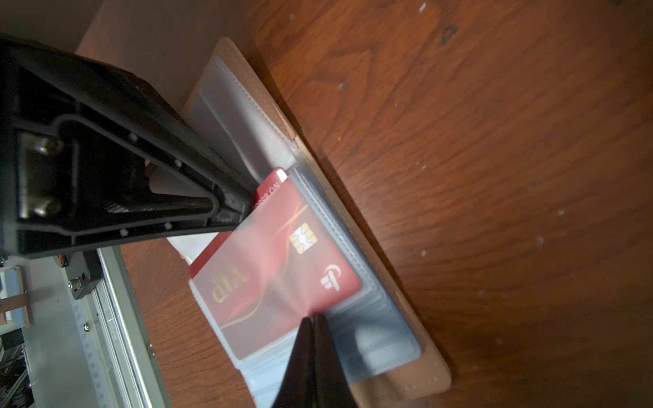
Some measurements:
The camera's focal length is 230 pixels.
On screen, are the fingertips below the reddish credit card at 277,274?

yes

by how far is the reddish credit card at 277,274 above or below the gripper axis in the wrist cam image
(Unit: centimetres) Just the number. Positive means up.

1.3

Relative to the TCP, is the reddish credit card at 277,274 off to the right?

no

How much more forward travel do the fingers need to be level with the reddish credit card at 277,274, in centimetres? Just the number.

1.8

